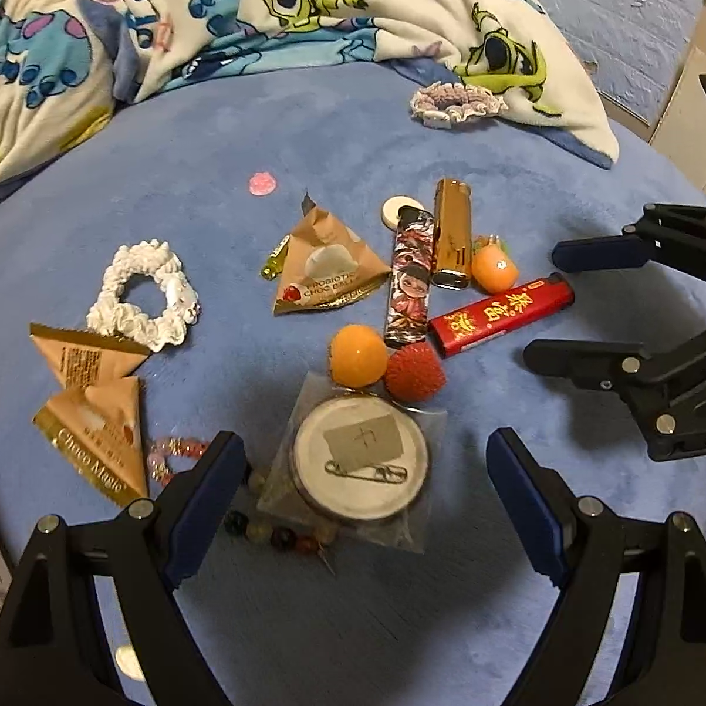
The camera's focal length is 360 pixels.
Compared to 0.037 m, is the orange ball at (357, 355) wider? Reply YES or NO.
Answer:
NO
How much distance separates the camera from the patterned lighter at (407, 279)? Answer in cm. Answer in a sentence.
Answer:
The patterned lighter at (407, 279) appears at a camera distance of 16.4 cm.
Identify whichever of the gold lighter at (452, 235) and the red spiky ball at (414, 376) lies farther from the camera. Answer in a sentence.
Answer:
Of the gold lighter at (452, 235) and the red spiky ball at (414, 376), the camera is farther from the gold lighter.
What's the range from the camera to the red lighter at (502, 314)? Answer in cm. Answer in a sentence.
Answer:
The red lighter at (502, 314) has a depth from the camera of 15.4 cm.
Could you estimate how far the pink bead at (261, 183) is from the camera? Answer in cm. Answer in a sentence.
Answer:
The camera sees the pink bead at (261, 183) at a depth of 21.0 cm.
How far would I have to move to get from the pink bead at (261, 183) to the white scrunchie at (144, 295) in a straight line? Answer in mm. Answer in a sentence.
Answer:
In the real scene, the pink bead at (261, 183) and the white scrunchie at (144, 295) are separated by 102 mm, point to point.
